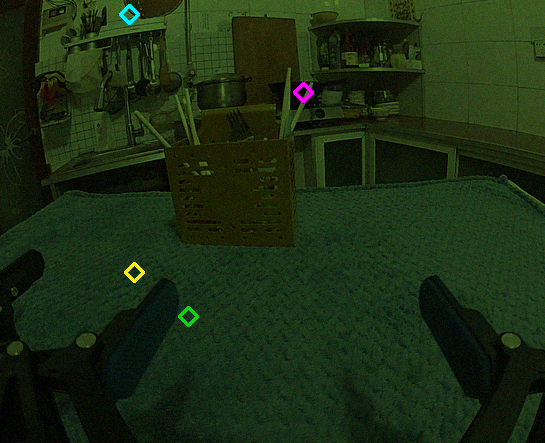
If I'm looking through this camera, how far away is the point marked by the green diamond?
Around 25.0 centimeters.
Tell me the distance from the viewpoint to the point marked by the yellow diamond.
Around 31.8 centimeters.
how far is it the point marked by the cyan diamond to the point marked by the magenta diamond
Around 110.6 centimeters.
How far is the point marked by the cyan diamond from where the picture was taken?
Around 119.7 centimeters.
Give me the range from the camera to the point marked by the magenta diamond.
Around 138.7 centimeters.
